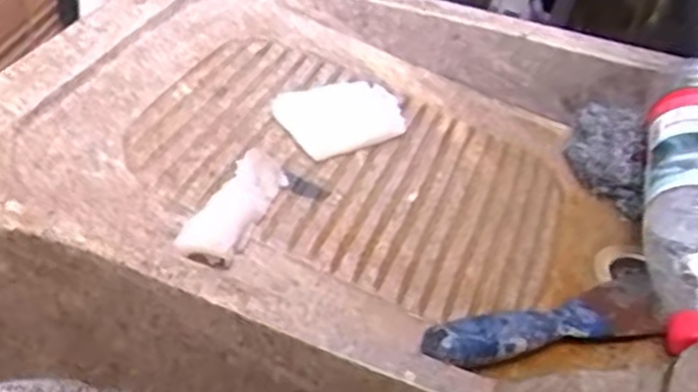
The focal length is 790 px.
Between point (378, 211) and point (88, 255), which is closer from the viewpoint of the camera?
point (88, 255)

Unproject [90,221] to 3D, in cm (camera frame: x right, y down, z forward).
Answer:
(-14.5, 1.5, 45.0)

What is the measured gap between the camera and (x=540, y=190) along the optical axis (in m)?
0.578

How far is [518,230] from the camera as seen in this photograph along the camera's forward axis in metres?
0.537

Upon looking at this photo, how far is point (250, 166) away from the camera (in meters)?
0.501

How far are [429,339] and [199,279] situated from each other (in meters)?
0.128

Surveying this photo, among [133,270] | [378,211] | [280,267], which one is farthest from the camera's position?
[378,211]

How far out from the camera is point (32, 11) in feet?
3.487

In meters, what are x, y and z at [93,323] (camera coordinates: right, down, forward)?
(-0.147, 0.073, 0.459)

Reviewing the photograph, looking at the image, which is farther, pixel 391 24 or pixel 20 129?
pixel 391 24

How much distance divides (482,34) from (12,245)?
381 mm

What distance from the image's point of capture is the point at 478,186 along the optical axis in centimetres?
56.7

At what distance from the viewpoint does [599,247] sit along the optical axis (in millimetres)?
547

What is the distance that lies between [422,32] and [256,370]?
1.083 ft

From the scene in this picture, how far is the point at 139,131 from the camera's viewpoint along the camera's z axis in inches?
20.52

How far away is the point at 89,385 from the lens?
0.501m

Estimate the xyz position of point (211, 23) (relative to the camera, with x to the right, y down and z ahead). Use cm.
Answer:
(-10.9, -13.7, 63.3)

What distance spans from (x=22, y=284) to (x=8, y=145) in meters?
0.086

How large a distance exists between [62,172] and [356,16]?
28.8 cm

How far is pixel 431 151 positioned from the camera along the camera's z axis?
583mm

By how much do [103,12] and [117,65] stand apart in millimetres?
62

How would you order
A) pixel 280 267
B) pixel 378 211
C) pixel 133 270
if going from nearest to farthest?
pixel 133 270
pixel 280 267
pixel 378 211

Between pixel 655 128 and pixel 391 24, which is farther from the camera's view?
pixel 391 24
